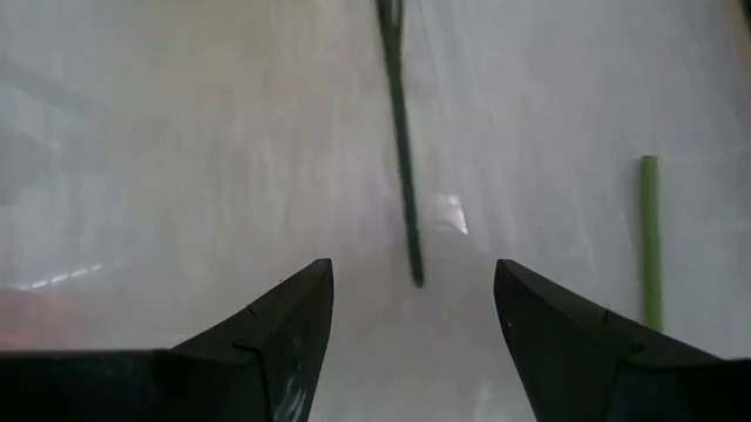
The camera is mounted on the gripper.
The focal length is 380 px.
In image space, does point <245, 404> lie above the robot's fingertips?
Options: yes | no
no
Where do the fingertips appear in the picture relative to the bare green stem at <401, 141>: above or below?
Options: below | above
below
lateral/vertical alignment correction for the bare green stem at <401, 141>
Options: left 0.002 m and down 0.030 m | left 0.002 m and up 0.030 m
left 0.002 m and up 0.030 m
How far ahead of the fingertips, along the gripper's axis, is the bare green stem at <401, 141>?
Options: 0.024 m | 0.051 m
0.051 m
